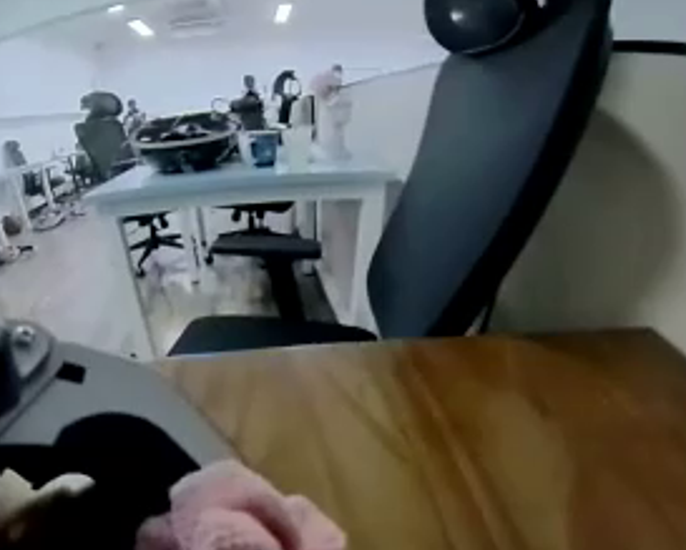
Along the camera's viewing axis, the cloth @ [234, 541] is 3 in out.
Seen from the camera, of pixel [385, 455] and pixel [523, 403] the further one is pixel [523, 403].
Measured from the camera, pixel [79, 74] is 169 in away.
